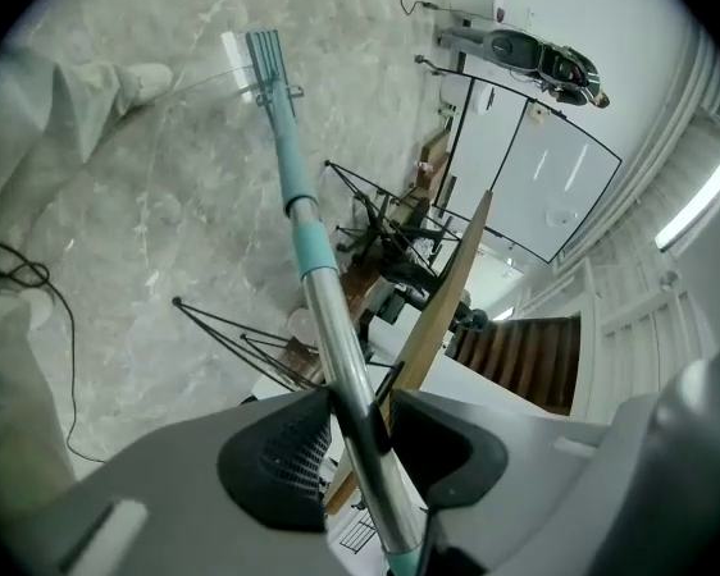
Would you say the spot at pixel (488, 355) is behind the spot at pixel (360, 182), depth-wise, from the camera's view? (yes/no)
yes

Identify whichever of the spot at pixel (440, 319) and the spot at pixel (213, 170) lies farther from the camera.
the spot at pixel (213, 170)

When you look at this photo, can you tell me which of the two, the spot at pixel (491, 277) or the spot at pixel (369, 215), is positioned farther away from the camera that took it?
the spot at pixel (491, 277)

I need to know if the spot at pixel (191, 287) is closer than 0.2 m to the camera. (yes/no)
no

distance from the spot at pixel (440, 319) to the spot at pixel (213, 170)?
approximately 0.75 m

